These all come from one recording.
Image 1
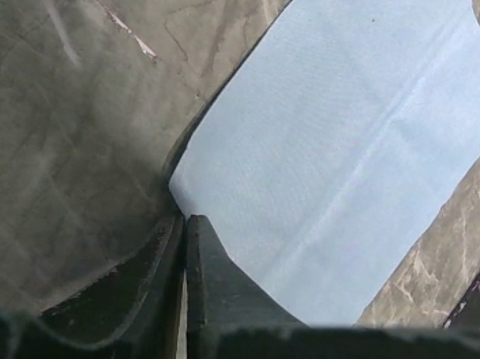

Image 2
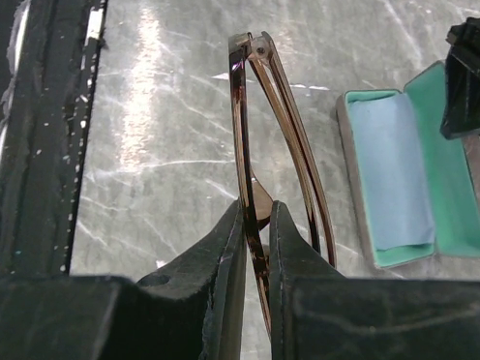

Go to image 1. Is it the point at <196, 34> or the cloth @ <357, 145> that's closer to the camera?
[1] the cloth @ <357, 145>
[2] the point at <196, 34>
2
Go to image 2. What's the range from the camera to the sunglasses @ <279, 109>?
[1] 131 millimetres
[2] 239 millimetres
1
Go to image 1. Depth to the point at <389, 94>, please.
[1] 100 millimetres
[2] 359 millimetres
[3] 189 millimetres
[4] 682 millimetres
3
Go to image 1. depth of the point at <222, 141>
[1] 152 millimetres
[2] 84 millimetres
1
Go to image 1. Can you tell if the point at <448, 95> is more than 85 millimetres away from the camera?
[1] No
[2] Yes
2
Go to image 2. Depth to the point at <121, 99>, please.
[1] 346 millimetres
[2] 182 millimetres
1
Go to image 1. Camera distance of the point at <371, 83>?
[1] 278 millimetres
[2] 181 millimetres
2
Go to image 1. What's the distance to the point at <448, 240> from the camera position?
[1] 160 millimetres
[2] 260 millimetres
2
